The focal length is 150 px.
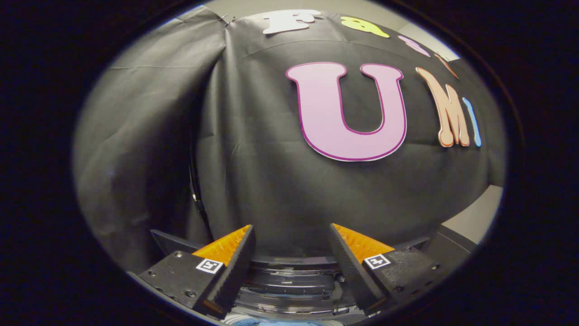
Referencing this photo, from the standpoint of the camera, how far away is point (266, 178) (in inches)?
12.61

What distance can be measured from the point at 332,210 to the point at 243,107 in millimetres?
345

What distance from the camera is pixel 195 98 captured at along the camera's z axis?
26.4 centimetres

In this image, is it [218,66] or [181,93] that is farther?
[218,66]

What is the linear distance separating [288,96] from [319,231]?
1.220ft

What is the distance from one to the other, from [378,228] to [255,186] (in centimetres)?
33.3

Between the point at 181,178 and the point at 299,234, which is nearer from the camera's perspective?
the point at 181,178

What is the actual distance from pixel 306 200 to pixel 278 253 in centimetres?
19.4

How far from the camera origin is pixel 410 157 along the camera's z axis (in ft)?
0.93

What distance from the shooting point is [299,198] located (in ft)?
1.05

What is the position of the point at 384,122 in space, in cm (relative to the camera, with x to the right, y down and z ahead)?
(21.0, -12.2, 28.2)

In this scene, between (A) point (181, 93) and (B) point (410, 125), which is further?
(B) point (410, 125)

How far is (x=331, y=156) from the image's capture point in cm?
30.8

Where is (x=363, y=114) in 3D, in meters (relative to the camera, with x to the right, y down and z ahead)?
(0.158, -0.141, 0.291)

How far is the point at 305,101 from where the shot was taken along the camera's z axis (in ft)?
0.98

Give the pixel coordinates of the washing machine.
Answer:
(294,283)

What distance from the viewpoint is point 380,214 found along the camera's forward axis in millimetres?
306

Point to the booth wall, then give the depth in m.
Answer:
(253,172), 0.317 m

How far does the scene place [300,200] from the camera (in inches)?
12.65
